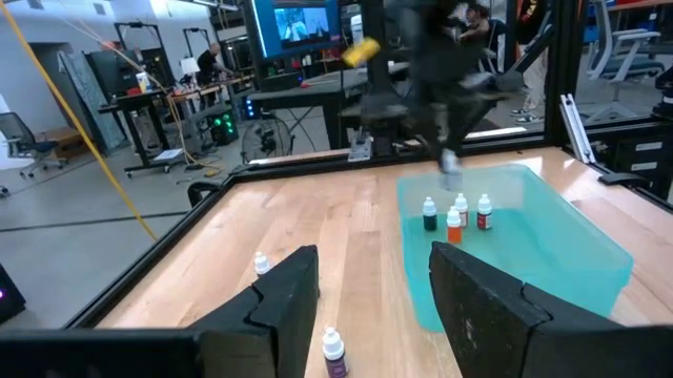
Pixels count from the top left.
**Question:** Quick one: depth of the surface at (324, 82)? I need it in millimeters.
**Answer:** 1317

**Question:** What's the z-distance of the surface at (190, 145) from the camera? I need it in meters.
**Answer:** 4.469

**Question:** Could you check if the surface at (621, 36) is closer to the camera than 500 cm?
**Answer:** yes

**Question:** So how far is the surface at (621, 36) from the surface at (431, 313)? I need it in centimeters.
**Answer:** 385.7

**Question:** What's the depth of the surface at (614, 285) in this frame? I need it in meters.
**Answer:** 0.264

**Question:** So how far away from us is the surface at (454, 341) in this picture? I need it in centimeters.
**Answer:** 8.8

